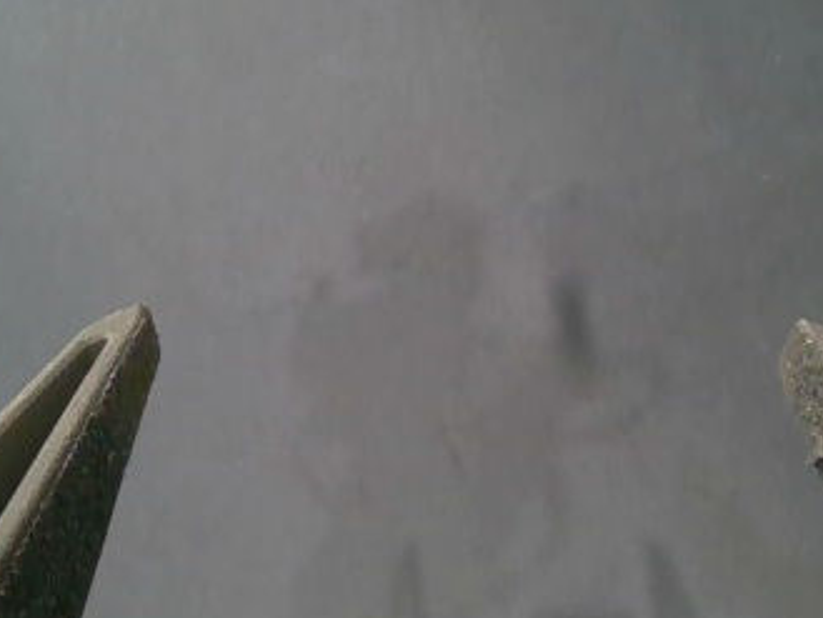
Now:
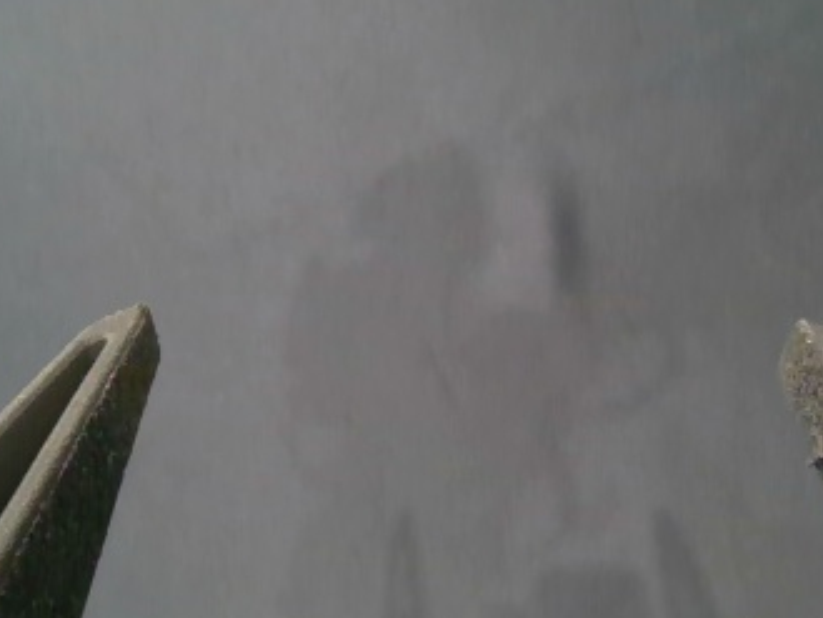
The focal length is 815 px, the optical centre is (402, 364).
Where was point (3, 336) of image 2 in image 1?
hidden
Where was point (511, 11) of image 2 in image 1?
[522, 102]
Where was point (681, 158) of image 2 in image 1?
[682, 247]
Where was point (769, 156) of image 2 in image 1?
[765, 247]
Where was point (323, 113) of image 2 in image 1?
[343, 194]
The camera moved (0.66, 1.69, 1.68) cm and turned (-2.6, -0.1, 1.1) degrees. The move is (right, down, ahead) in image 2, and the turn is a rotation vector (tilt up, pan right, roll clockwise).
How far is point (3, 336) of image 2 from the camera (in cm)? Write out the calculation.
Same point in image 1: hidden, so can't triangulate
Estimated depth ≈ 39.1 cm
